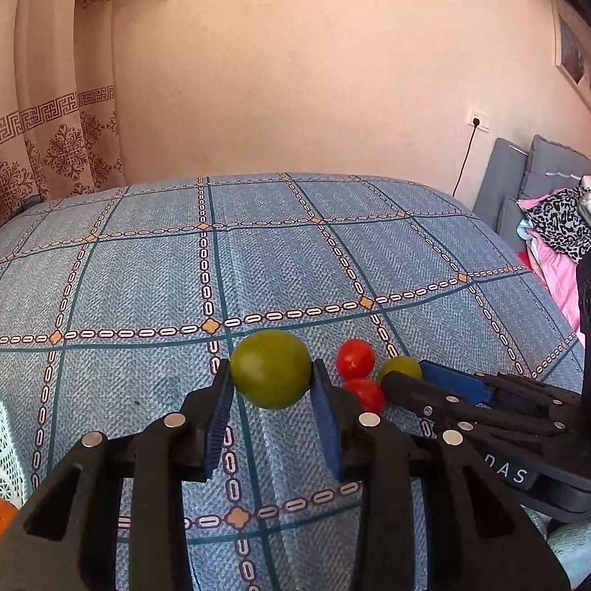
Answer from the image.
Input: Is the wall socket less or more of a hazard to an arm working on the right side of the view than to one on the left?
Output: More
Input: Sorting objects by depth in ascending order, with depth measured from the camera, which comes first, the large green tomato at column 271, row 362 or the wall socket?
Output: The large green tomato
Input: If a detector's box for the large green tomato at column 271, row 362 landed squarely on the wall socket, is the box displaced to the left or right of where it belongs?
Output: Right
